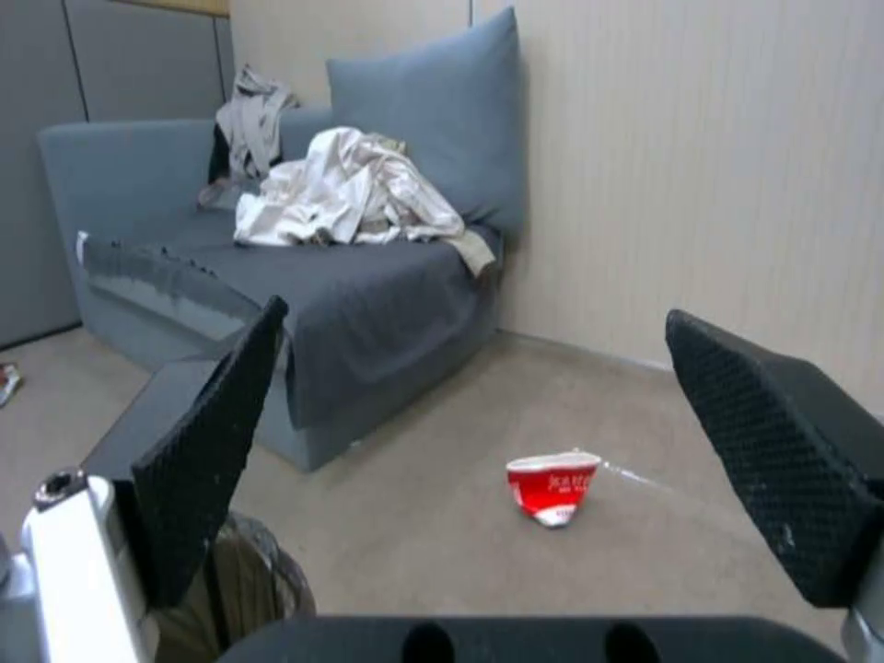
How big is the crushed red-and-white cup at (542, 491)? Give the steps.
Physical size ≈ 12.6 cm
Edge pixels: (514, 496), (588, 485)
Size in the image = √((588 - 514)² + (496 - 485)²) = 75 px
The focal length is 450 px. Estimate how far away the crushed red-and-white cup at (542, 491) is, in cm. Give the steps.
Distance = focal length × physical size / size in the image = 450 × 12.6 / 75 = 75.6 cm
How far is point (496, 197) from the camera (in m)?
1.201
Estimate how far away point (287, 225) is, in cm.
111.8
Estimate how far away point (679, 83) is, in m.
1.003
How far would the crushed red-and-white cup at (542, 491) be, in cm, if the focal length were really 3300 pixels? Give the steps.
Distance = focal length × physical size / size in the image = 3300 × 12.6 / 75 = 554.4 cm
